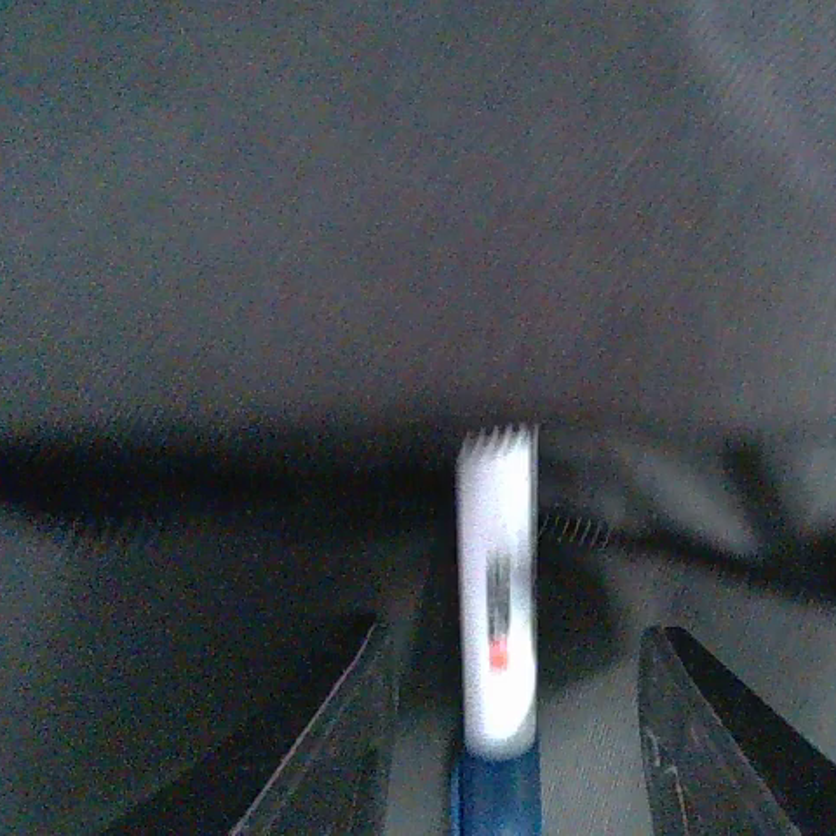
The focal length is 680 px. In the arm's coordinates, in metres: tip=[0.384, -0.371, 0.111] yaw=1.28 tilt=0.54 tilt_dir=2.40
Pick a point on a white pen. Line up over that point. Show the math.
White pen: at (498, 594)
Where the gripper would land: (519, 667)
Gap right in the image ~ -0.003 m
Gap up in the image ~ 0.011 m
Image right, in the arm's axes = (cos(yaw), sin(yaw)) = (cos(1.28), sin(1.28)) = (0.287, 0.958)
Image up, in the arm's axes = (-sin(yaw), cos(yaw)) = (-0.958, 0.287)
Move = gap right * image right + gap up * image up = -0.003 * (0.287, 0.958) + 0.011 * (-0.958, 0.287) = (-0.011, 0.000) m
New position = tip + move = (0.384, -0.371) + (-0.011, 0.000) = (0.373, -0.371) m
Length of the move = sqrt((-0.011)**2 + 0.000**2) = 0.011 m
Lined up before the move (within 0.02 m)? 0.011 < 0.02, so yes
